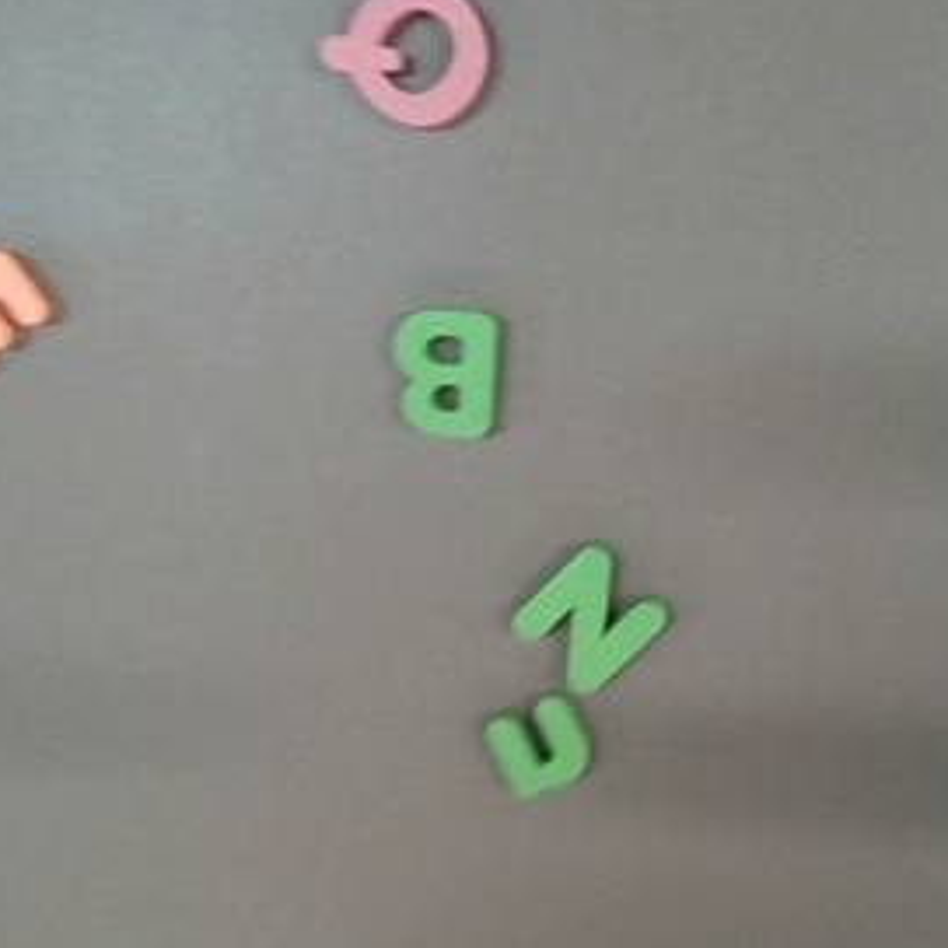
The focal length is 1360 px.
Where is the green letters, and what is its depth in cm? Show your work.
Pixel: (582, 617)
Edge pixels: (549, 580), (628, 659)
Apparent span = √((628 − 549)² + (659 − 580)²) = 112 px
Physical span ≈ 3.0 cm
Depth = focal length × physical span ÷ apparent span = 1360 × 3.0 ÷ 112 = 36.4 cm
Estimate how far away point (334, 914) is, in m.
0.395
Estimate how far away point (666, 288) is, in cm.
33.8
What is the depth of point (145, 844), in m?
0.392
